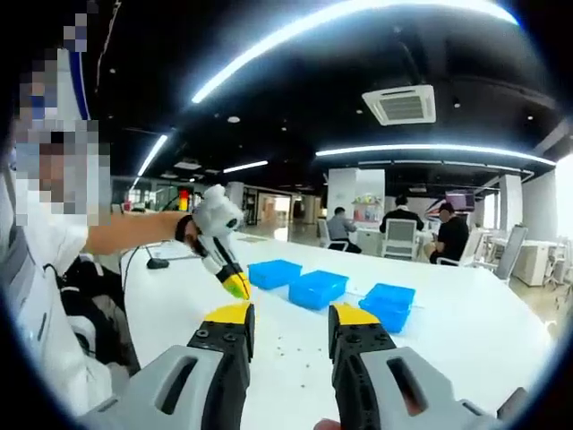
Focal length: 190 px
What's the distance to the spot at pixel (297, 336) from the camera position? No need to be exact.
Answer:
Around 33 centimeters.
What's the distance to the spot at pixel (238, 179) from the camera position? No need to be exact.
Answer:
Around 503 centimeters.
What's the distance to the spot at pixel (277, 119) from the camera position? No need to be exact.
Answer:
Around 309 centimeters.
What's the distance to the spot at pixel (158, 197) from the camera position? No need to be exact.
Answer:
Around 485 centimeters.
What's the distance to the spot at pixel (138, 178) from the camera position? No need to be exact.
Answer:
Around 452 centimeters.
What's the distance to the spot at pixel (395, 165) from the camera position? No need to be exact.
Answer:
Around 453 centimeters.
